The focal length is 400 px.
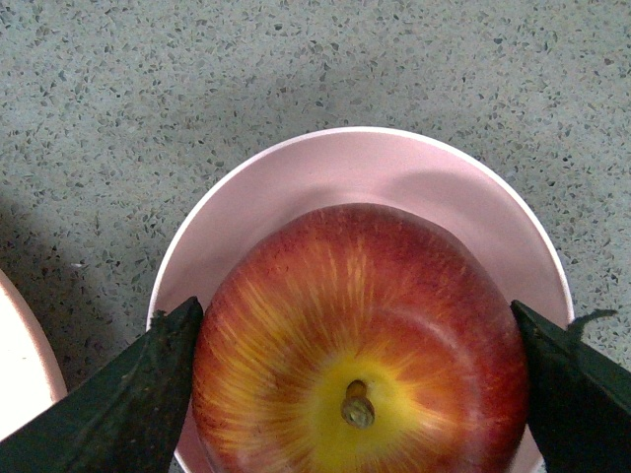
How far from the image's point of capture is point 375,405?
75mm

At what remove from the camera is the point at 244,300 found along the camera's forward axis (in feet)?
0.257

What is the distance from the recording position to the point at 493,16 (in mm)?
172

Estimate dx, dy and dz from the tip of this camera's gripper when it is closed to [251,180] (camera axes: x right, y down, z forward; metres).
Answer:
(-0.028, -0.036, 0.011)

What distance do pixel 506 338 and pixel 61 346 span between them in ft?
0.463

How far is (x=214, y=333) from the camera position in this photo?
8.0 centimetres

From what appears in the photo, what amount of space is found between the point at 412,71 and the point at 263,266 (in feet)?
0.414

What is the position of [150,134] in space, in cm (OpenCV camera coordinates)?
(-6.4, -4.2, 15.2)

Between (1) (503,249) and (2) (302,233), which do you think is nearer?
(2) (302,233)

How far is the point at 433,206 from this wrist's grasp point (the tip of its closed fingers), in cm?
5.7

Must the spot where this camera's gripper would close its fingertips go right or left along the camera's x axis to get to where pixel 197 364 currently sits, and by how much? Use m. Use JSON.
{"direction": "left", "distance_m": 0.035}

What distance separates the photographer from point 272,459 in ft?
0.242

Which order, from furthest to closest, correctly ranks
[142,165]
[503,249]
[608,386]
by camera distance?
[142,165] → [503,249] → [608,386]

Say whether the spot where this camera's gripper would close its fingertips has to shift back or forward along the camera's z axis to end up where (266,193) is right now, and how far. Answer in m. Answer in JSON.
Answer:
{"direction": "forward", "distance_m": 0.021}

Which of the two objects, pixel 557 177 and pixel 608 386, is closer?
pixel 608 386

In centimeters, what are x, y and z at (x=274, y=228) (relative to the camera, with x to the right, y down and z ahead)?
(-1.4, -0.5, 13.6)

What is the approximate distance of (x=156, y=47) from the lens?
157mm

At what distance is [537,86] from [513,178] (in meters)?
0.044

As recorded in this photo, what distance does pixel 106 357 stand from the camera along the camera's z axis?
138 millimetres

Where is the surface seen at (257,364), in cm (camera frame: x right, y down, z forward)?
(-1.1, 2.3, 7.5)

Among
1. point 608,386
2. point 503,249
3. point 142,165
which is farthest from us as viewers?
point 142,165

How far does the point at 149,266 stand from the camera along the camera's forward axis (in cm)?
14.4

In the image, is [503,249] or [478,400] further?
[503,249]

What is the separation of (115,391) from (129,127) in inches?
4.62

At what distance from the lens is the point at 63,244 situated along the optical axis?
0.142 metres

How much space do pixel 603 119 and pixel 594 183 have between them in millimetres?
29

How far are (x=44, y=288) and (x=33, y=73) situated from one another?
8.4cm
